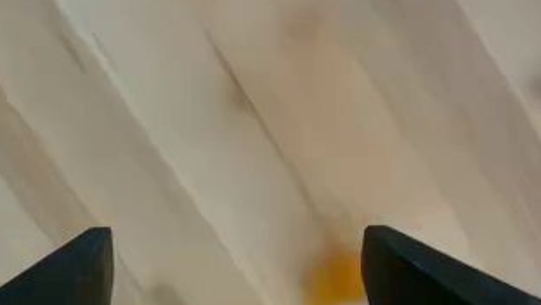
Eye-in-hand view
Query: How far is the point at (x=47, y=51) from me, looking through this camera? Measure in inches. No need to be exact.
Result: 9 inches
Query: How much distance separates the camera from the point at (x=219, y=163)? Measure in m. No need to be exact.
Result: 0.24 metres
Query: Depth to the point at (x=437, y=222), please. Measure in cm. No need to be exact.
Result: 24 centimetres
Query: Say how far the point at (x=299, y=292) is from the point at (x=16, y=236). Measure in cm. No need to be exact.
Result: 13 centimetres
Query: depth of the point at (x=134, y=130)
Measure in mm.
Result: 240 millimetres
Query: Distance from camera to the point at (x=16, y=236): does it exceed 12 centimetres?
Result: yes
